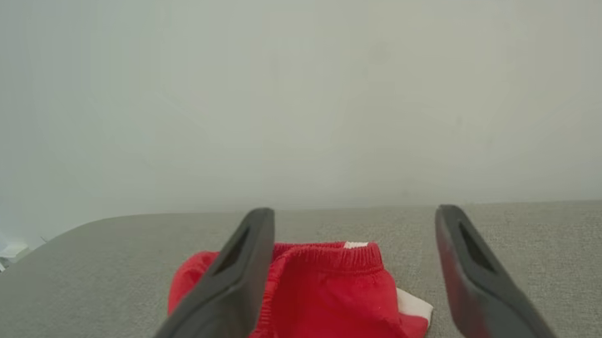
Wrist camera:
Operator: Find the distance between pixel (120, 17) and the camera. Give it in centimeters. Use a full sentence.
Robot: Pixel (120, 17) lies at roughly 60.0 centimeters from the camera.
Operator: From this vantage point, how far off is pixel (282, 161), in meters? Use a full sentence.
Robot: The camera is separated from pixel (282, 161) by 0.579 meters.
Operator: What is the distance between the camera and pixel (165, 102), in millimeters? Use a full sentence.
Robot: The distance between the lens and pixel (165, 102) is 626 millimeters.
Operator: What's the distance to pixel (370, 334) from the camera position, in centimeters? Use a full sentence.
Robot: Seen from the camera, pixel (370, 334) lies at a depth of 21.8 centimeters.
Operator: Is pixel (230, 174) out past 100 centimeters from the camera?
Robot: Nope.
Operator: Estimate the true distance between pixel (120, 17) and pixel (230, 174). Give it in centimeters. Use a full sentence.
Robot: The straight-line distance between pixel (120, 17) and pixel (230, 174) is 25.0 centimeters.
